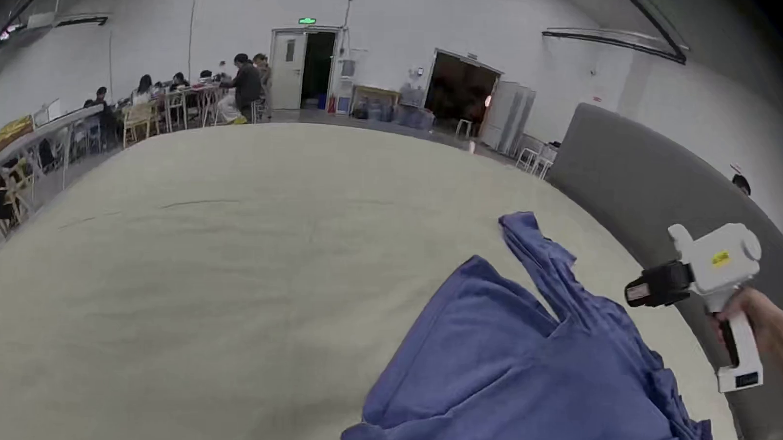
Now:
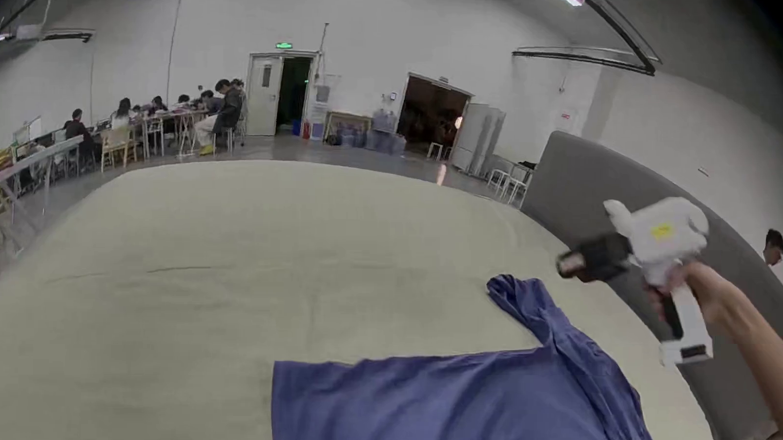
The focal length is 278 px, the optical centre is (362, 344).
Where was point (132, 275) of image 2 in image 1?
[146, 212]
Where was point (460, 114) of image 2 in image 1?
[489, 92]
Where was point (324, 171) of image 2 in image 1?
[345, 132]
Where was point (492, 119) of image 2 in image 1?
[522, 98]
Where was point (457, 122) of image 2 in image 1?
[486, 99]
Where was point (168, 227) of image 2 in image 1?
[186, 175]
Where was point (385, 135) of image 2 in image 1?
[413, 110]
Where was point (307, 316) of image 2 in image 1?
[313, 238]
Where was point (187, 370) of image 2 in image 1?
[185, 280]
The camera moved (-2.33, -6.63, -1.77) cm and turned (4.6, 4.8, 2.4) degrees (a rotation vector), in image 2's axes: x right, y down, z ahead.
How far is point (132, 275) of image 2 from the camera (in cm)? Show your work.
Match in image 1: (146, 212)
Lens distortion: too large to triangulate
Depth by eye ≈ 33.6 cm
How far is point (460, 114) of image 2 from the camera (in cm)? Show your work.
Match in image 1: (489, 92)
Lens distortion: too large to triangulate
Depth by eye ≈ 525.8 cm
